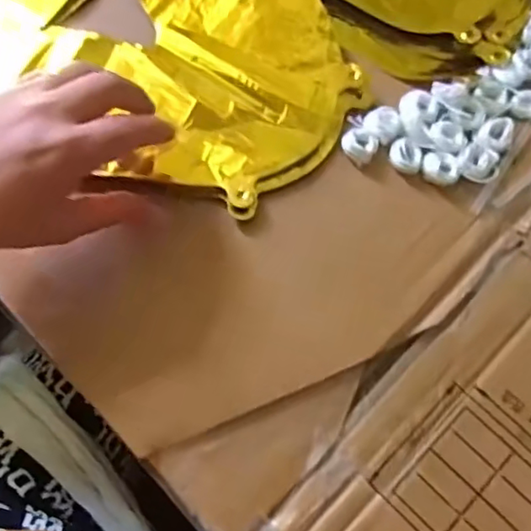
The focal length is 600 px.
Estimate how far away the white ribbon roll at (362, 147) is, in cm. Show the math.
Opposite edges: (342, 136), (375, 157)
Actual span ≈ 2.4 cm
Span in the image = √((375 - 342)² + (157 - 136)²) = 39 px
Depth = focal length × actual span / span in the image = 600 × 2.4 / 39 = 36.9 cm
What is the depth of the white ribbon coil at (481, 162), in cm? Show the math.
Opposite edges: (461, 165), (500, 165)
Actual span ≈ 2.4 cm
Span in the image = 500 - 461 = 39 px
Depth = focal length × actual span / span in the image = 600 × 2.4 / 39 = 36.9 cm
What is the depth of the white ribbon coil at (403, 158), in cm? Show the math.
Opposite edges: (405, 137), (405, 174)
Actual span ≈ 2.3 cm
Span in the image = 174 - 137 = 37 px
Depth = focal length × actual span / span in the image = 600 × 2.3 / 37 = 37.3 cm
